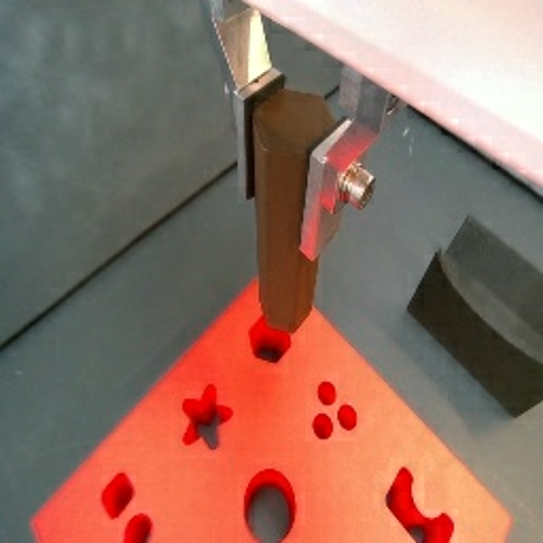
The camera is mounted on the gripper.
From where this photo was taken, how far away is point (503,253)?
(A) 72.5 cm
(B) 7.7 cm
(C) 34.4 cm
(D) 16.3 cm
C

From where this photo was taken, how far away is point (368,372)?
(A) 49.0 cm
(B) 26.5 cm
B

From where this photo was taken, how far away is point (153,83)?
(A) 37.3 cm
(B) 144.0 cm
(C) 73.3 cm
A

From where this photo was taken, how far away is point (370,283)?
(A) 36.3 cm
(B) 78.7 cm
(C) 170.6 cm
A

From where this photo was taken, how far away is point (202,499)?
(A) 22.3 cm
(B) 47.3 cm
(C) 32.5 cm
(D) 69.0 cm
A

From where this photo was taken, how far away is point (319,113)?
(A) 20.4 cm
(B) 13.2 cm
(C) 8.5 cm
B

